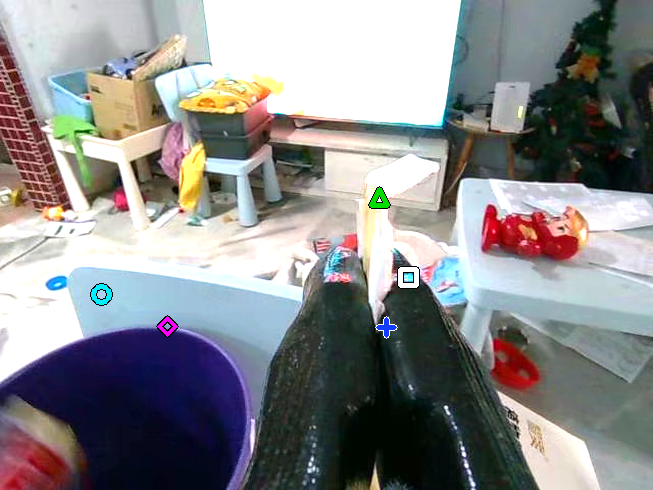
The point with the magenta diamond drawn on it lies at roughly 47.4 cm from the camera.
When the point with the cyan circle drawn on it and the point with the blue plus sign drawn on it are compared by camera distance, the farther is the point with the cyan circle drawn on it.
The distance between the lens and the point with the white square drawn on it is 7.4 cm.
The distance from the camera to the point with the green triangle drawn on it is 8.5 cm.
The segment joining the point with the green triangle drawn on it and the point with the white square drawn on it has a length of 1.9 cm.
